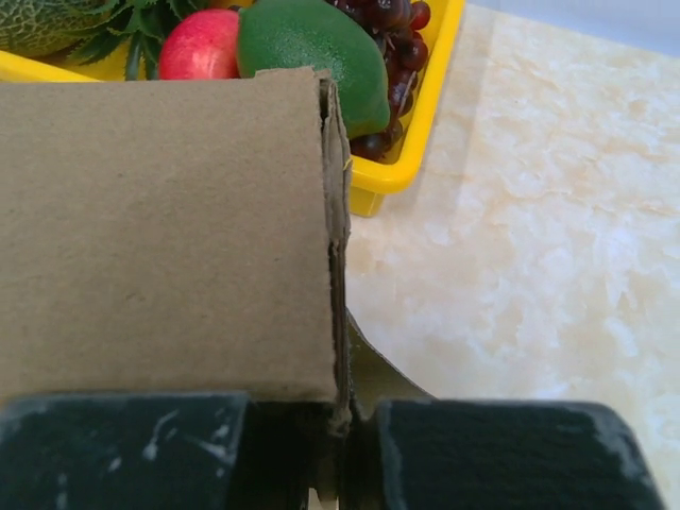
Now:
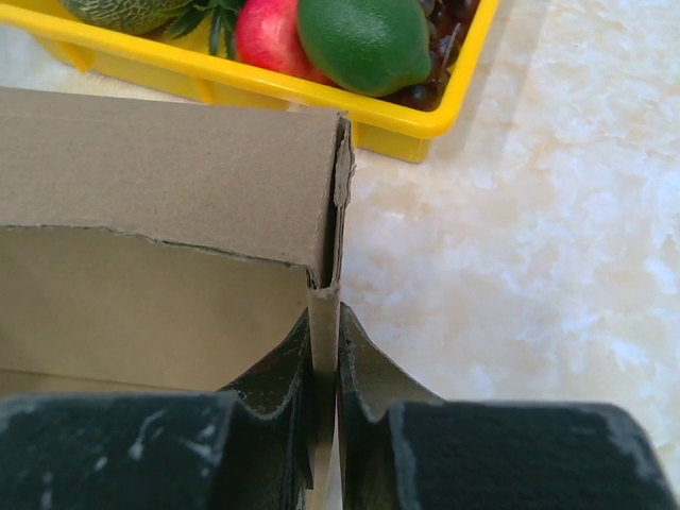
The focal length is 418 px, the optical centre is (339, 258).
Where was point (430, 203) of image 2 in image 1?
[386, 261]
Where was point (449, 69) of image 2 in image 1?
[402, 118]
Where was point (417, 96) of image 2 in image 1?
[370, 145]
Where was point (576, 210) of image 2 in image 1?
[534, 268]
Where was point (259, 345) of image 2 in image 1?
hidden
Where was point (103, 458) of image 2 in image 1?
on the gripper
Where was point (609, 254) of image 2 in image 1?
[571, 314]
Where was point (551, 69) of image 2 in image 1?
[496, 122]
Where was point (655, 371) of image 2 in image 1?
hidden
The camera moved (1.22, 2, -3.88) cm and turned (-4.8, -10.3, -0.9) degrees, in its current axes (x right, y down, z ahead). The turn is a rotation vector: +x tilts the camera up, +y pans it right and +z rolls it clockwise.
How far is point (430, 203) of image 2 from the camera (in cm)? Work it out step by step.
In image 1: (386, 261)
Lens distortion: small
Corrected for the turn = (386, 261) rotated by (4.8, 10.3, 0.9) degrees = (465, 227)
Disparity in x = 465 - 430 = 35 px
Pixels from centre = 465 - 339 = 126 px
Depth = (focal length · move right - pixels from centre · move ahead) / disparity = (418 · 1.22 - 126 · (-3.88)) / 35 = (509.96 - (-488.88)) / 35 = 998.84 / 35 = 28.5 cm
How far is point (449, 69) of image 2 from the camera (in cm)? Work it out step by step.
In image 1: (402, 118)
Lens distortion: small
Corrected for the turn = (402, 118) rotated by (4.8, 10.3, 0.9) degrees = (488, 72)
Disparity in x = 488 - 449 = 39 px
Pixels from centre = 488 - 339 = 149 px
Depth = (focal length · move right - pixels from centre · move ahead) / disparity = (418 · 1.22 - 149 · (-3.88)) / 39 = (509.96 - (-578.12)) / 39 = 1088.08 / 39 = 27.9 cm
